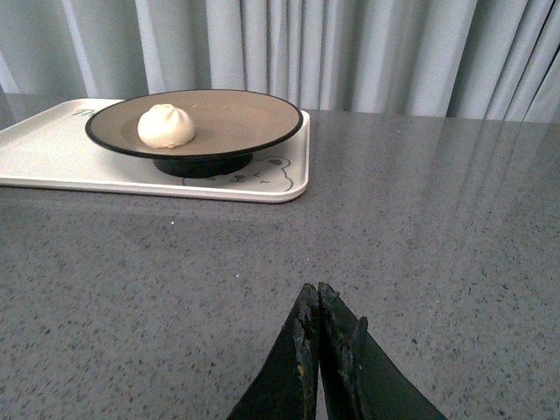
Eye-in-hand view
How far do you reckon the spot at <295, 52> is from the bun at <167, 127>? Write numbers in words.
twenty-nine centimetres

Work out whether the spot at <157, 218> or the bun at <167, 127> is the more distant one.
the bun at <167, 127>

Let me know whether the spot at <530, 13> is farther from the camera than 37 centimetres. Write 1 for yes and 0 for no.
1

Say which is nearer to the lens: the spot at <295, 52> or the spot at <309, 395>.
the spot at <309, 395>

